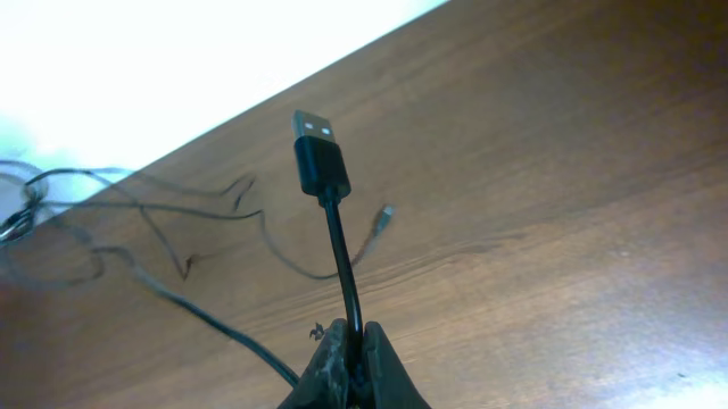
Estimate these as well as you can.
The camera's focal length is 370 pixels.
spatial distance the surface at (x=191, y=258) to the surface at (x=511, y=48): 65cm.
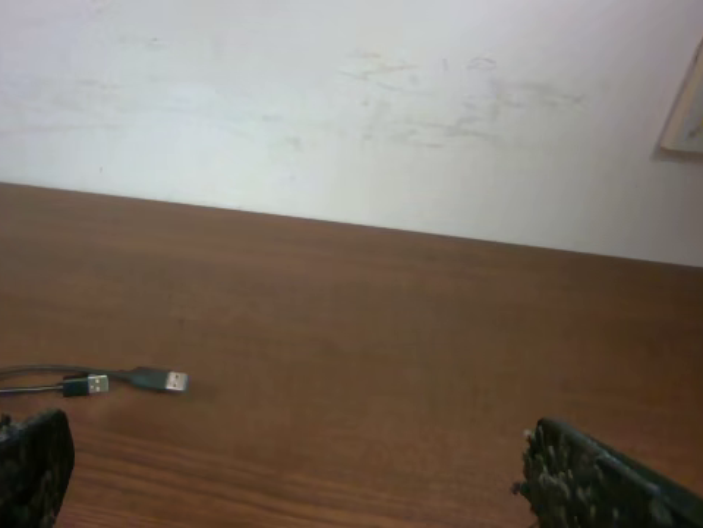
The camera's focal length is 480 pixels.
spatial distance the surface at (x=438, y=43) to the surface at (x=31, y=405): 51cm.
